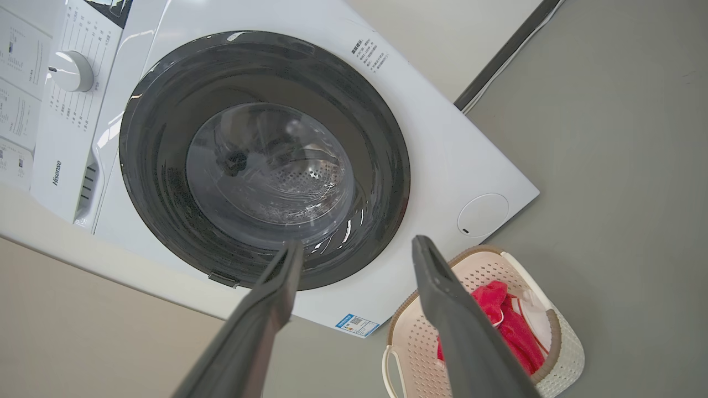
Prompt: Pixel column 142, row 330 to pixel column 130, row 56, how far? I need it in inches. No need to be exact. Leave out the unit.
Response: 49

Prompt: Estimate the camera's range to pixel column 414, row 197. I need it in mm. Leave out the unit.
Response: 550

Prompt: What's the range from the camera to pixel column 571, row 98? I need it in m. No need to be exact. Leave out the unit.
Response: 0.62

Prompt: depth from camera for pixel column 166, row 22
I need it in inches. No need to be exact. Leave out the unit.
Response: 15

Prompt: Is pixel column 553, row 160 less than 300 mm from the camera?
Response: no

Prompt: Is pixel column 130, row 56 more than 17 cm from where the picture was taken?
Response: yes

